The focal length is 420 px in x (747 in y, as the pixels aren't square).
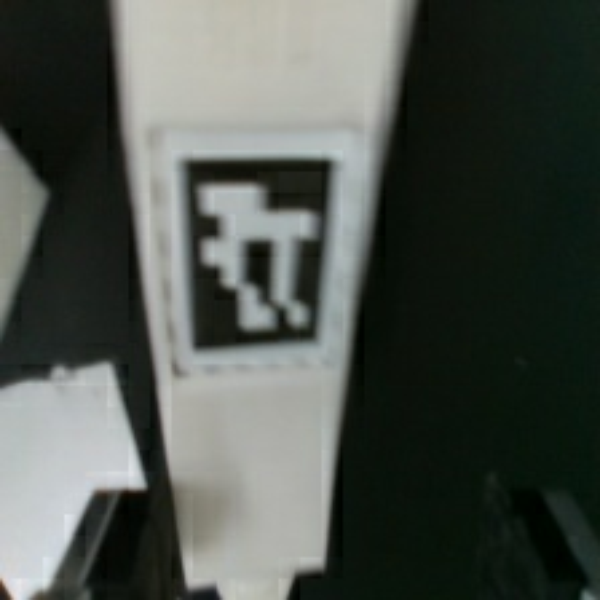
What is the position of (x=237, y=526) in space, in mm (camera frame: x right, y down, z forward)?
(-14, 27, 88)

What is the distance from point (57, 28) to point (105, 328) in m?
0.042

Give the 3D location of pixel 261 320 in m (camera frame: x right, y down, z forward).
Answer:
(-0.007, 0.002, 0.066)

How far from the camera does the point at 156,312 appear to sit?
63 mm

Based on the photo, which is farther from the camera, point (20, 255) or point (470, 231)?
point (470, 231)

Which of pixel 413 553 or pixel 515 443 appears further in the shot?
pixel 413 553

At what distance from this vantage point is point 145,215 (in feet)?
0.182

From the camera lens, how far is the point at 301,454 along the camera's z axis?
0.081 m

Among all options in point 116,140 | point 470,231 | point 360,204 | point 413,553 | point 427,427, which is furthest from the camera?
point 413,553

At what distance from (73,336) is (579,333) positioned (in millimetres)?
138

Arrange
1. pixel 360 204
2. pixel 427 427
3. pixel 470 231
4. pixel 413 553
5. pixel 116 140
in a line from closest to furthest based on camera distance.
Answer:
1. pixel 360 204
2. pixel 116 140
3. pixel 470 231
4. pixel 427 427
5. pixel 413 553

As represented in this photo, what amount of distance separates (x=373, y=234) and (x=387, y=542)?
3.36 inches

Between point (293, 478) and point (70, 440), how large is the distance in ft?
0.227

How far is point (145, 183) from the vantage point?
0.054 m

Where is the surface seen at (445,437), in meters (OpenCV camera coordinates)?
(0.046, 0.026, 0.137)

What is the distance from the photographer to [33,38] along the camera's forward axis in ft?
0.242

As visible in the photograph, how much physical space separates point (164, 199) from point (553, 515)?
0.232 feet

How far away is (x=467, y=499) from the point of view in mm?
154

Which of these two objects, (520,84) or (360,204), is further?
(520,84)

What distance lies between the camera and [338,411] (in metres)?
0.078

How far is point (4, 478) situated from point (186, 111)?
4.20 inches

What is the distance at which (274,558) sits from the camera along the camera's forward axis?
0.282 feet

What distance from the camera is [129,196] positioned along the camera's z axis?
0.089 meters
